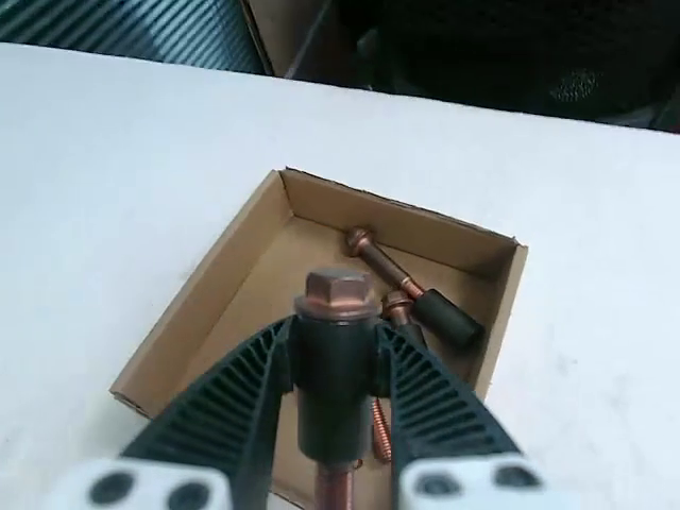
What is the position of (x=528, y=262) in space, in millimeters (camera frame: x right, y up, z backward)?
(113, -5, -301)

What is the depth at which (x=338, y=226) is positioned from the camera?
31.4 centimetres

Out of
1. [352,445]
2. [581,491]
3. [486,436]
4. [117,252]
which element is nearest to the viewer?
[486,436]

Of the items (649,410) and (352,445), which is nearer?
(352,445)

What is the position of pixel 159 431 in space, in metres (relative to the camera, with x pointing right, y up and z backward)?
(-0.034, -0.032, -0.087)

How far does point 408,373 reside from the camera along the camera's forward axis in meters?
0.105

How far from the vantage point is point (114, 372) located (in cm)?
27.5

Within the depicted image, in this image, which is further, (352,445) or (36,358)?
(36,358)

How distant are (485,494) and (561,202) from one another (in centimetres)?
29.6

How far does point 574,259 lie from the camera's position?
30.1 cm

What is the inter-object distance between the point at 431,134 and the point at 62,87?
352 millimetres

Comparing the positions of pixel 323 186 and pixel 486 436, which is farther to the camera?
pixel 323 186

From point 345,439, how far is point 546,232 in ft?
0.778

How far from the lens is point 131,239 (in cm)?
33.4

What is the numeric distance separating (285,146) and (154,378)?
0.210m

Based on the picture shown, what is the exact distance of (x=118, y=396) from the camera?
0.227 metres

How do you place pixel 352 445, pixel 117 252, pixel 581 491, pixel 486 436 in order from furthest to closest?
pixel 117 252 > pixel 581 491 > pixel 352 445 > pixel 486 436

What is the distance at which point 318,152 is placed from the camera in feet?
1.233

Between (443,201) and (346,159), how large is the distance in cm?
8.3

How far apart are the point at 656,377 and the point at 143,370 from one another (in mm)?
263

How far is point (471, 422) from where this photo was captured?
0.090 meters

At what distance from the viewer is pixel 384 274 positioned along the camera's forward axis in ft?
0.960

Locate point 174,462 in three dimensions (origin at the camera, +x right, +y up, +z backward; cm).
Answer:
(-2.8, -3.4, -7.9)
